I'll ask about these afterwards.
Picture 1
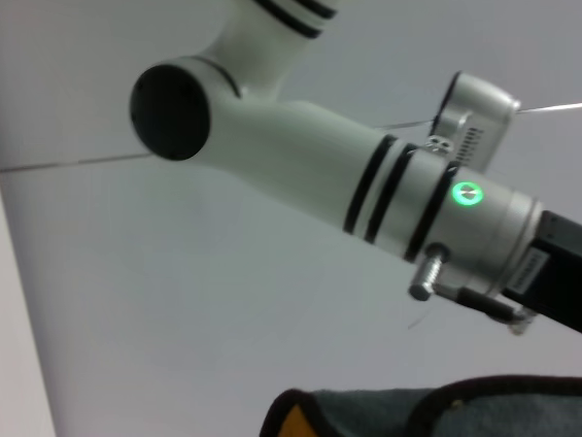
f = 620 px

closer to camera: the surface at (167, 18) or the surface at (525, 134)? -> the surface at (167, 18)
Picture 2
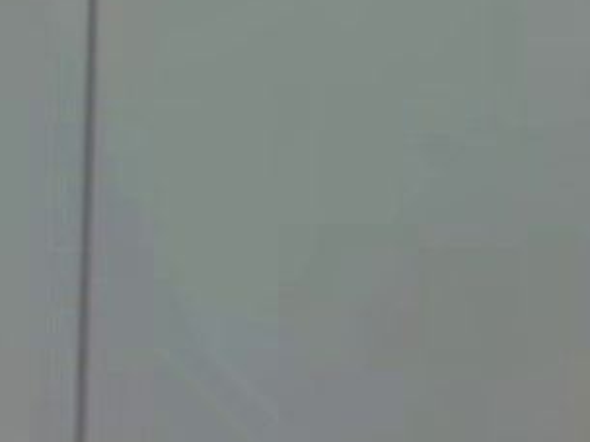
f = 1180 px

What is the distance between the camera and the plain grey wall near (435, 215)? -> 17.2 in
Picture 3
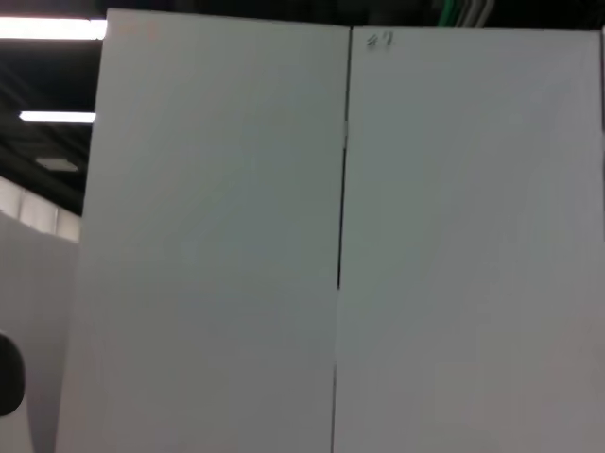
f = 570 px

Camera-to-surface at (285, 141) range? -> 34.4 in
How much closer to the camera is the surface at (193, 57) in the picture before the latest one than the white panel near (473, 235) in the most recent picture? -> 13.2 in
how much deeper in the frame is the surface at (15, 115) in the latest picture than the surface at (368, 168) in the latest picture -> 160.1 in
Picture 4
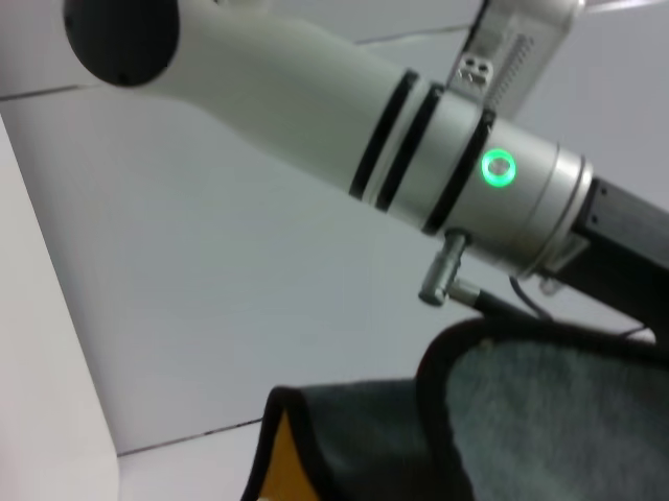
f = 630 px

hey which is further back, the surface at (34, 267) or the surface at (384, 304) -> the surface at (384, 304)
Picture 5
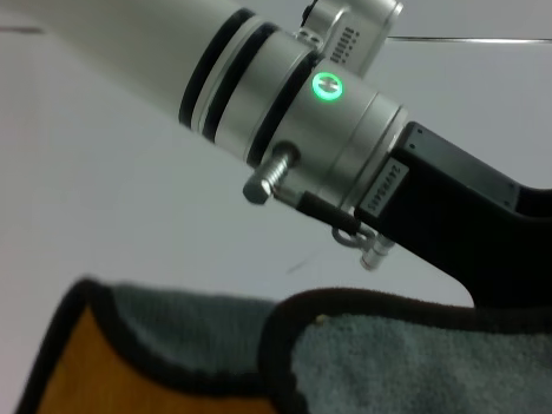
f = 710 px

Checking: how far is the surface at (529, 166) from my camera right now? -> 30.5 in
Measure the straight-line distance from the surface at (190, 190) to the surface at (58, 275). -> 5.8 in
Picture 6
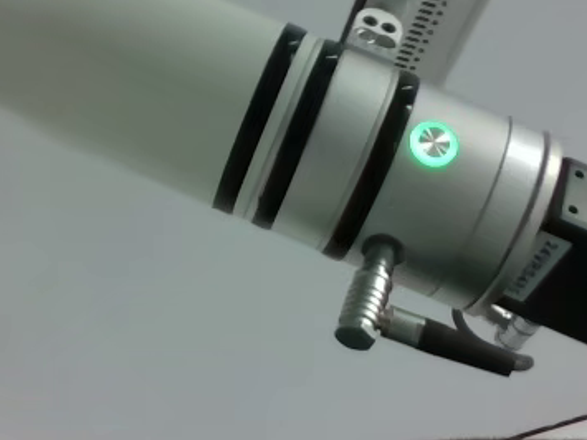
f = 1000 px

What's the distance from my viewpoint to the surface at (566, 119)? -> 27.8 in
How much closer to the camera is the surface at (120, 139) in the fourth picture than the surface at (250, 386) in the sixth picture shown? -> 5.1 in
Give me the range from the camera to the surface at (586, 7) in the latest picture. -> 26.6 in
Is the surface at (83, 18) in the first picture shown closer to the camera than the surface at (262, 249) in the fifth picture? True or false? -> true
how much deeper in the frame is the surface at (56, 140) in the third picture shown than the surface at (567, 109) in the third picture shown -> 173.1 in
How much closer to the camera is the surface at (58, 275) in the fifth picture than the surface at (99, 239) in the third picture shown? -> 6.0 in
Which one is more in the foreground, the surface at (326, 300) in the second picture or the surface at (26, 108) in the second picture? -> the surface at (326, 300) in the second picture
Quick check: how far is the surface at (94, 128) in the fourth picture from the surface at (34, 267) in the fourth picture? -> 5.5 in
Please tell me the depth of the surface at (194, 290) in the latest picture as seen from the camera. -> 27.1 in
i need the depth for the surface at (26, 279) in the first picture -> 25.5 in
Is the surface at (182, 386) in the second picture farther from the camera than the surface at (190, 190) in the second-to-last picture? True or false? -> false
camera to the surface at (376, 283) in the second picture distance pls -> 17.9 in
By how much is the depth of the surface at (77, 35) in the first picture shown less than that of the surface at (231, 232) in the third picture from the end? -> 3.5 in
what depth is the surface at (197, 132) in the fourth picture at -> 24.0 in
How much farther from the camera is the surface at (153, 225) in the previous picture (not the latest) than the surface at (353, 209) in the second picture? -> 9.1 in
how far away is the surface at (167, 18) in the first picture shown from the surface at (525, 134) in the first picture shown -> 15.4 in
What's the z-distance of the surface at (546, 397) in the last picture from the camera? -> 31.3 in
